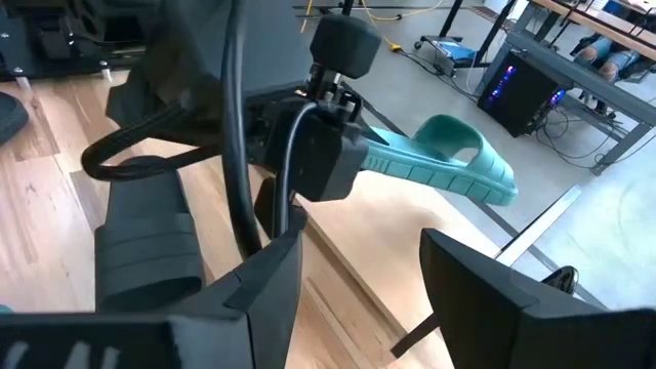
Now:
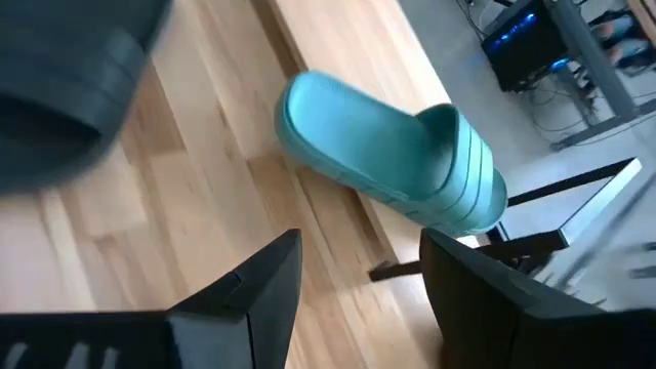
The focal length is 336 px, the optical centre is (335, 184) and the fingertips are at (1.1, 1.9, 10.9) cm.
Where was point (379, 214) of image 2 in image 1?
[383, 299]
